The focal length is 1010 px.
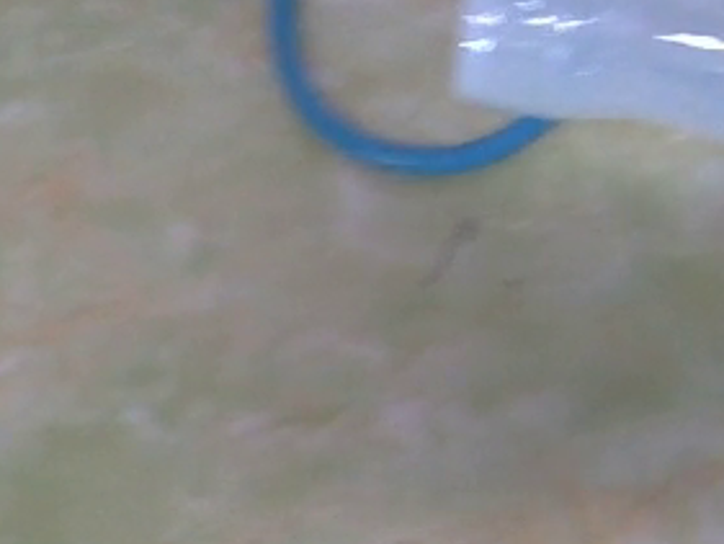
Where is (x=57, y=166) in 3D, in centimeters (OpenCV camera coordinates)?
(-10.2, -3.5, 34.9)

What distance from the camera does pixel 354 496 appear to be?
0.931 feet

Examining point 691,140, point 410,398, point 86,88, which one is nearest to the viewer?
point 410,398

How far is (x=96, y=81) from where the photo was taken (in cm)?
36.2

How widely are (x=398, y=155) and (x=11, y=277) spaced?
131mm

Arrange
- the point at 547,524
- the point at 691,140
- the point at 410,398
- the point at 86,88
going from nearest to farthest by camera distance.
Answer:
the point at 547,524, the point at 410,398, the point at 691,140, the point at 86,88

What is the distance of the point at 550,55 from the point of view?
0.932 feet

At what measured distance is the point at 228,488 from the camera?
289 millimetres

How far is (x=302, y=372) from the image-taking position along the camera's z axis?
303mm

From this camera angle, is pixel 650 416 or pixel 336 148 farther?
pixel 336 148

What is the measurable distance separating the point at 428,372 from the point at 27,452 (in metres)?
0.12

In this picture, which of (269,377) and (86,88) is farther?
(86,88)

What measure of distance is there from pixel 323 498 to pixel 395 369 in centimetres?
4.4

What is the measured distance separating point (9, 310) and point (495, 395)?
0.16m

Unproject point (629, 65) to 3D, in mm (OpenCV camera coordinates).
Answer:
(73, -56, 282)

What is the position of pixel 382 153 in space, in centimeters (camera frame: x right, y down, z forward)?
(0.7, -3.6, 32.5)

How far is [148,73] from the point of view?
0.36m

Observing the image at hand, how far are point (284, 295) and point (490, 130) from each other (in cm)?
8.6

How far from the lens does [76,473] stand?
0.30 m

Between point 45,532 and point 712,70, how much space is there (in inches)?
9.04

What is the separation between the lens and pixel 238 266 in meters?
0.32

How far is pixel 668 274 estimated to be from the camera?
0.30 m

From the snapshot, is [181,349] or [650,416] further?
[181,349]
